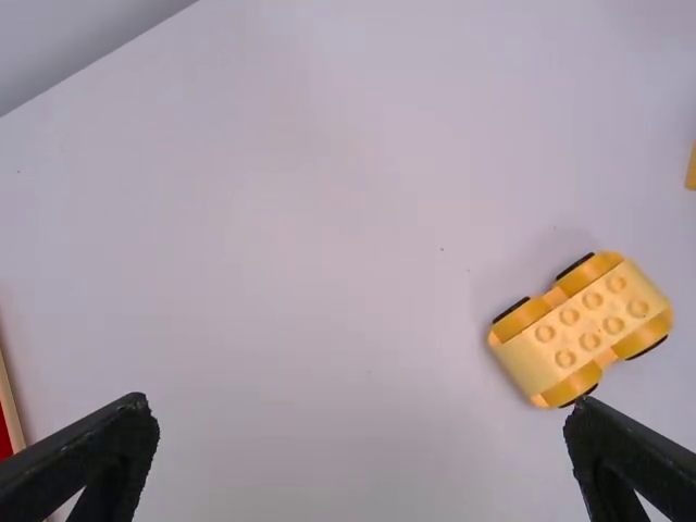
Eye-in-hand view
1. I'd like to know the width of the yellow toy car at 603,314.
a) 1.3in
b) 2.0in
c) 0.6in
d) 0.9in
b
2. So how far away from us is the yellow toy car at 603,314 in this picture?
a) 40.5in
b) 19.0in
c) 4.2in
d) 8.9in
d
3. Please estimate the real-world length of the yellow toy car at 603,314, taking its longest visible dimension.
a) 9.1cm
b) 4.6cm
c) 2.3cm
a
